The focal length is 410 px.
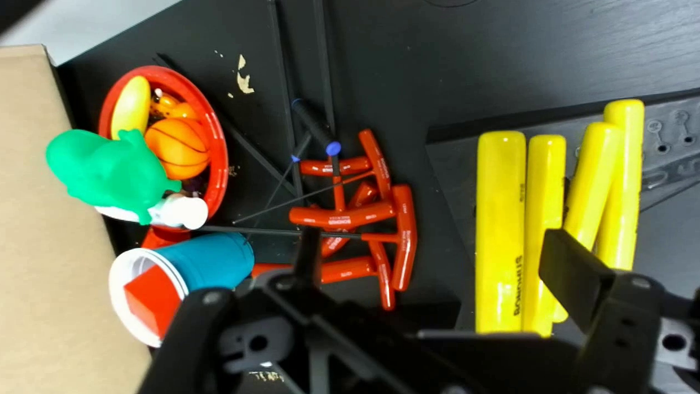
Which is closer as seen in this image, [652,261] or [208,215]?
[652,261]

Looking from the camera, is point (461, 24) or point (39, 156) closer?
point (461, 24)

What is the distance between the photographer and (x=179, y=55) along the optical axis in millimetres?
452

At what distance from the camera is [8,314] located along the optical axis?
18.10 inches

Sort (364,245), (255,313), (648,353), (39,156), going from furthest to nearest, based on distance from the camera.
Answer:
(39,156), (364,245), (255,313), (648,353)

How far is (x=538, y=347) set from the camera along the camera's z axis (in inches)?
3.63

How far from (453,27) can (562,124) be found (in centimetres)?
12.1

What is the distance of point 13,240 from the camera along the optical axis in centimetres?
46.3

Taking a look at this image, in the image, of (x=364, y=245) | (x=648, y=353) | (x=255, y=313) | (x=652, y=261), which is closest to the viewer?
(x=648, y=353)

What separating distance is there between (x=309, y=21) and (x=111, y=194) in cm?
23.3

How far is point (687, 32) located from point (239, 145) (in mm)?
393

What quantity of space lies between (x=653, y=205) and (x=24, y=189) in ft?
2.043

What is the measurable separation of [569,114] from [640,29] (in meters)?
0.076

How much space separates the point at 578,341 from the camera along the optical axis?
347mm

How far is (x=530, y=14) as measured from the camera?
31.0cm

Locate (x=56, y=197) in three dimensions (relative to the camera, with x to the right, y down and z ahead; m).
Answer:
(-0.350, 0.000, 0.487)

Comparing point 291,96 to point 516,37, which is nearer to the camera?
point 516,37

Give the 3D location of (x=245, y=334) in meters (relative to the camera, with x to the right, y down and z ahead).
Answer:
(-0.028, 0.037, 0.110)

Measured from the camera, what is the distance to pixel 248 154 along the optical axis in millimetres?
443

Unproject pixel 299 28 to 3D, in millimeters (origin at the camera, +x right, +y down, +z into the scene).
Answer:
(-49, -161, 388)

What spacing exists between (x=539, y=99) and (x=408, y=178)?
12.7 cm

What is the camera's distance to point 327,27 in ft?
1.241

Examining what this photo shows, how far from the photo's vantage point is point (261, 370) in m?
0.505
